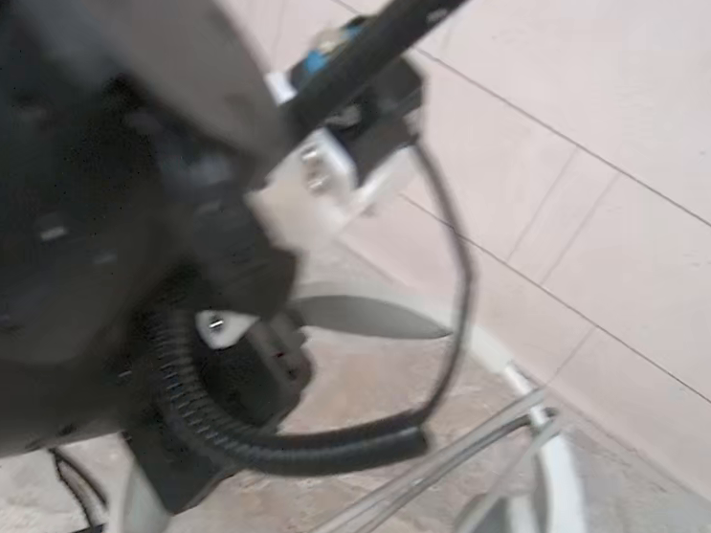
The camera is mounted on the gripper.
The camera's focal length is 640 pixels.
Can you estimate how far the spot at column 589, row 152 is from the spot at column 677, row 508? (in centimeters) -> ~31 cm
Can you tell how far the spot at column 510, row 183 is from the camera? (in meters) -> ~0.61 m
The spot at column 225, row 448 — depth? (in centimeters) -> ~15 cm
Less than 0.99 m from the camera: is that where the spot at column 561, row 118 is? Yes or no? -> yes
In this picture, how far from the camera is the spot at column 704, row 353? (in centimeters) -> ~58 cm
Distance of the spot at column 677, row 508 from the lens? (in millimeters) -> ~593 mm
